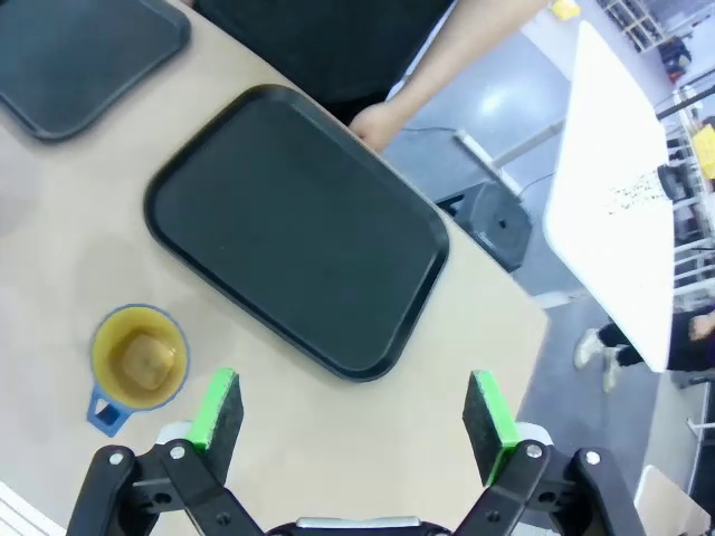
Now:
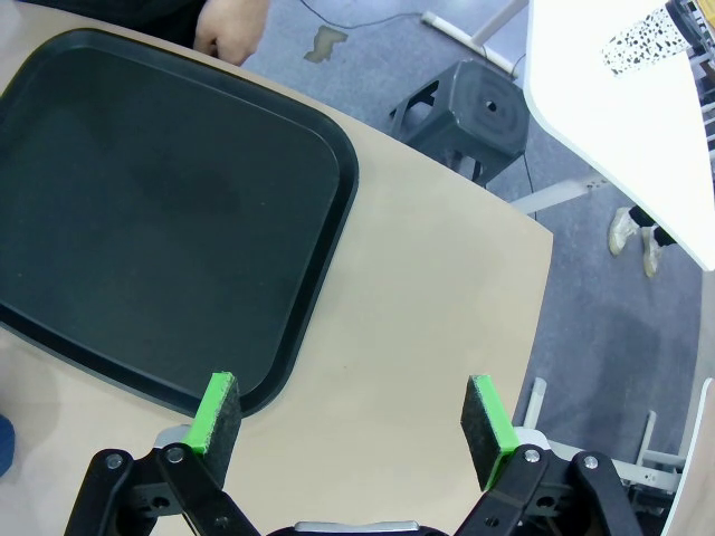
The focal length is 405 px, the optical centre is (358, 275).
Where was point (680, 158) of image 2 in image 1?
[646, 283]
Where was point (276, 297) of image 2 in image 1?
[394, 314]
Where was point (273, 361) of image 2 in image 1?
[385, 353]
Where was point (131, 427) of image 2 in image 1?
[280, 378]
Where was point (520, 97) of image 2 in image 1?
[525, 220]
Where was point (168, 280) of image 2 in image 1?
[332, 285]
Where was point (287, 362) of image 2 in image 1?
[396, 355]
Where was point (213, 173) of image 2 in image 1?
[369, 227]
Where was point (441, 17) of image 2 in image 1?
[471, 136]
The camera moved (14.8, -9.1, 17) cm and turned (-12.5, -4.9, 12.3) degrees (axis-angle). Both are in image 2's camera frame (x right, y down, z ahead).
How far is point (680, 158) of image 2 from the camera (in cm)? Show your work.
In image 1: (646, 283)
Lens distortion: too large to triangulate
Depth ≈ 58.6 cm
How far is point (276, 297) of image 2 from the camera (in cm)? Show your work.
In image 1: (394, 314)
Lens distortion: small
With the camera's turn undone = (394, 314) rotated by (12.5, 4.9, -12.3) degrees = (427, 213)
Parallax in x = 427 − 276 = 151 px
Pixels from centre = 427 − 358 = 69 px
Depth = (focal length × move right − pixels from centre × move ahead) / parallax = (405 × 14.8 − 69 × 17) / 151 = (5994 − 1173) / 151 = 4821 / 151 = 31.9 cm
